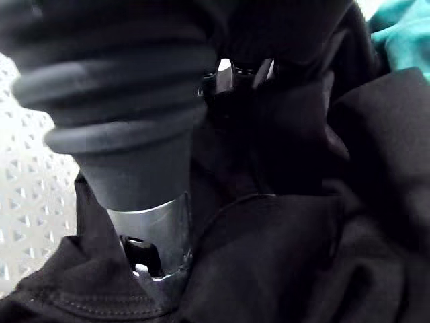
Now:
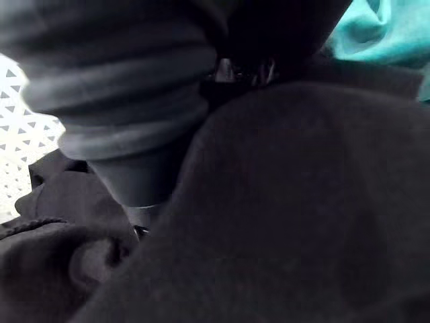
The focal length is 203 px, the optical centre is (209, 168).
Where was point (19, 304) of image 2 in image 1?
on the gripper
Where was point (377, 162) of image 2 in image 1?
out of view
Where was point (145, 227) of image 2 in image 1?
on the gripper
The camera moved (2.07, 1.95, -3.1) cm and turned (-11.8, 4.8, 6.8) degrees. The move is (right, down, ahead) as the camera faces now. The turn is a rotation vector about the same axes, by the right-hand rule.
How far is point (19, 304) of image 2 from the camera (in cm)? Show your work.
Match in image 1: it moves with the camera, so can't triangulate
Depth by eye ≈ 5.3 cm
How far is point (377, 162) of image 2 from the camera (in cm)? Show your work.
Match in image 1: out of view, so can't triangulate
Depth by eye ≈ 5.6 cm
